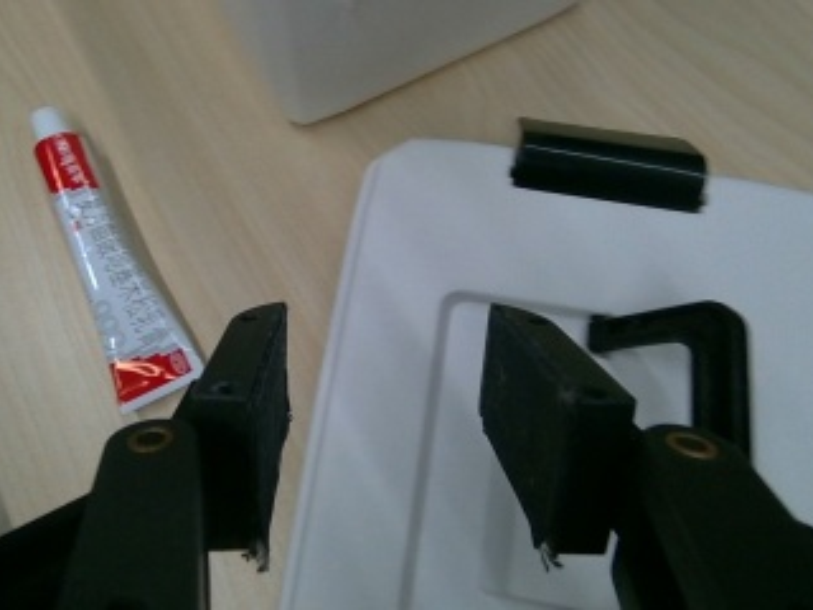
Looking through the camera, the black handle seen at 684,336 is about 14.8 cm away.
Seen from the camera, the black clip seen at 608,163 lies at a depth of 19.8 cm.
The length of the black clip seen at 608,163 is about 6.7 cm.
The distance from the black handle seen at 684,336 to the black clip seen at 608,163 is 7.8 cm.
